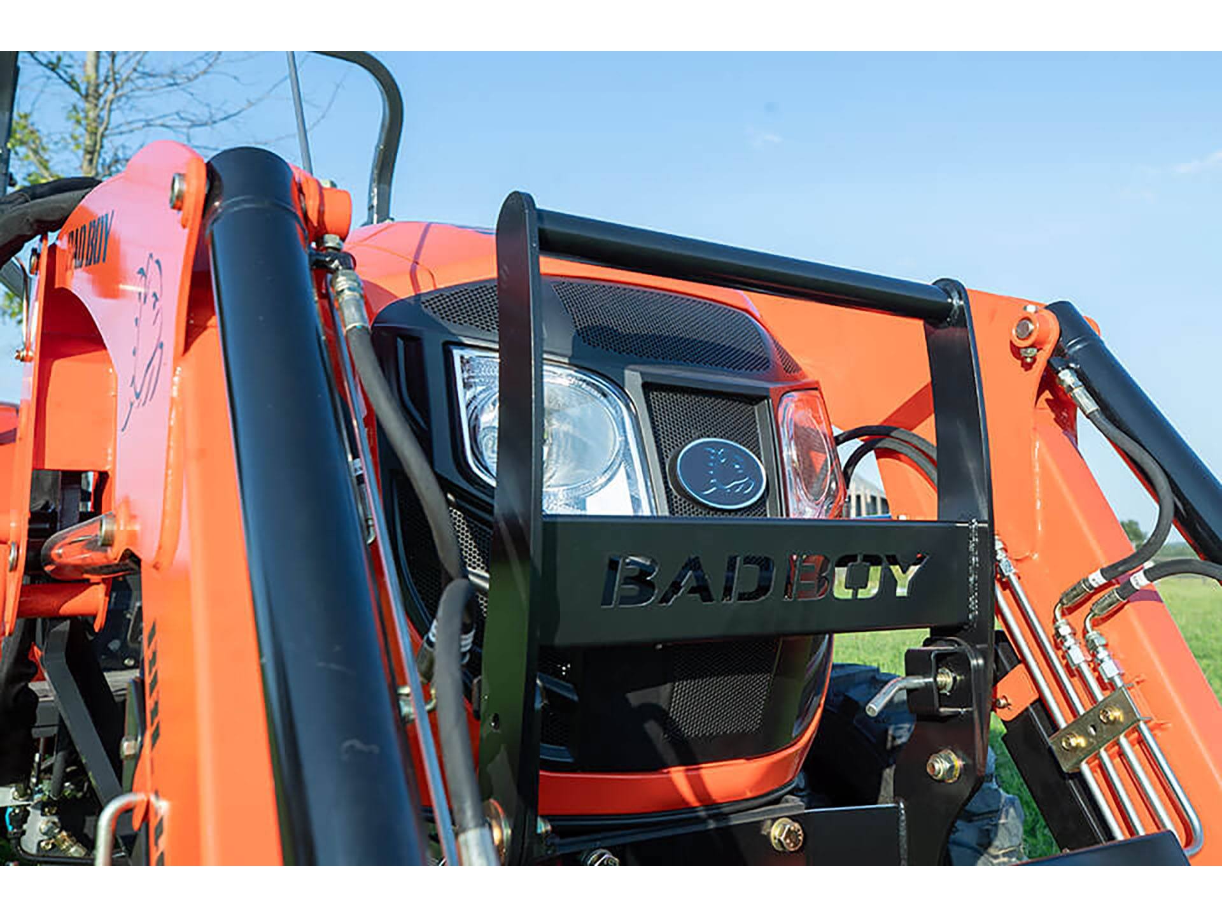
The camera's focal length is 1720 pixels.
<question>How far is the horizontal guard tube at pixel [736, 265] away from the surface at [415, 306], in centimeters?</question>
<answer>Estimated: 45.9 centimeters.</answer>
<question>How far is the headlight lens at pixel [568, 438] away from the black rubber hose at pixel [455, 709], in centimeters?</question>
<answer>Estimated: 66.6 centimeters.</answer>
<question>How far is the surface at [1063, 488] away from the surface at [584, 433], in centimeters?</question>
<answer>Estimated: 77.8 centimeters.</answer>
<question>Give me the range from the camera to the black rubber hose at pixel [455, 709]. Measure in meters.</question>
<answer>Roughly 1.588 meters.</answer>
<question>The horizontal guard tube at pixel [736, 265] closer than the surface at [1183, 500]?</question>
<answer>yes</answer>
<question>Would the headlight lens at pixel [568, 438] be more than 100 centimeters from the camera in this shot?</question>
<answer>yes</answer>
